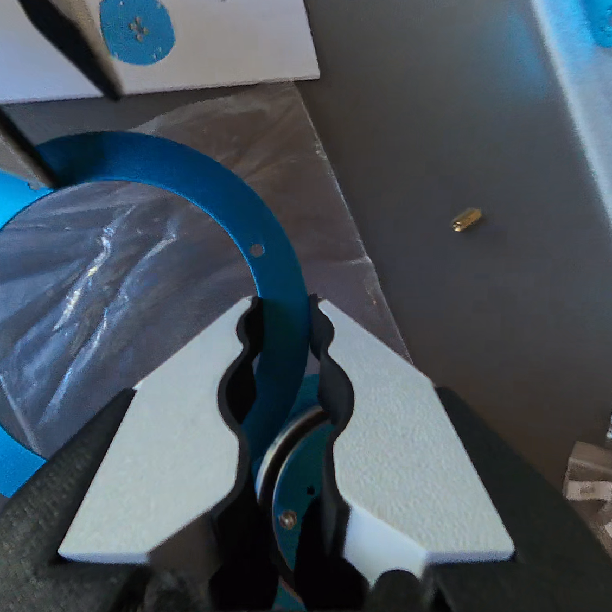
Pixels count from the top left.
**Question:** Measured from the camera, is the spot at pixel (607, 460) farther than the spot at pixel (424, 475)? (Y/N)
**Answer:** Y

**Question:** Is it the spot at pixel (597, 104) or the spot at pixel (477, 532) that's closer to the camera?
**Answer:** the spot at pixel (477, 532)

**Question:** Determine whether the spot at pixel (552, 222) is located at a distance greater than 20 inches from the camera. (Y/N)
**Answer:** N

